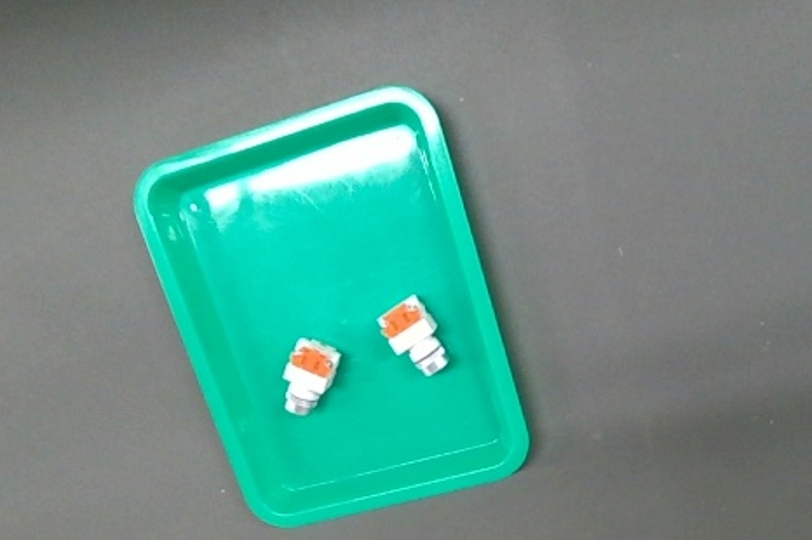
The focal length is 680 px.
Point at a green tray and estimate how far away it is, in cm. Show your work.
Location: (291, 229)
Opposite edges: (273, 125), (397, 502)
Span in the image = √((397 - 273)² + (502 - 125)²) = 397 px
Physical span ≈ 33.2 cm
Distance from the camera = focal length × physical span / span in the image = 680 × 33.2 / 397 = 56.9 cm
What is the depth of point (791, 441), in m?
0.579
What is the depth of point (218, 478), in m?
0.641
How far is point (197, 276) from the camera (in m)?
0.589
